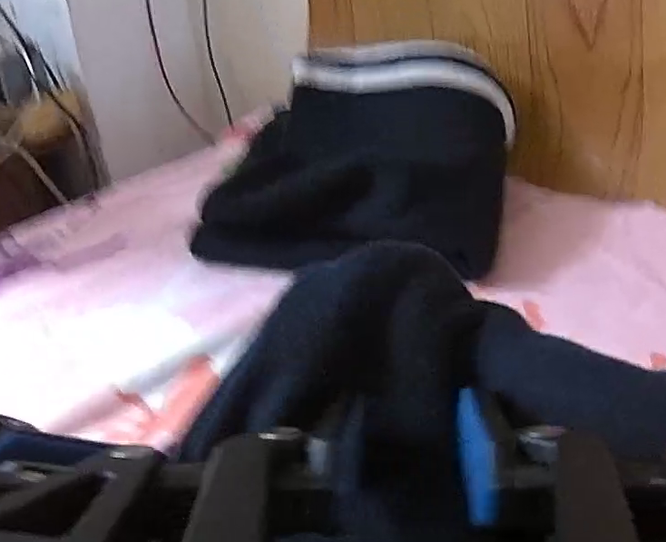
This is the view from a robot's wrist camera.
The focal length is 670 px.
Estimate the distance between the camera and point (x=107, y=284). Tell me briefly.
Roughly 21.3 in.

Of the two, point (x=140, y=11) and point (x=146, y=502), which is closest to the camera? Answer in a sentence.
That would be point (x=146, y=502).

Judge whether point (x=17, y=123) lies more than 14 in away from the camera. True or false?
true

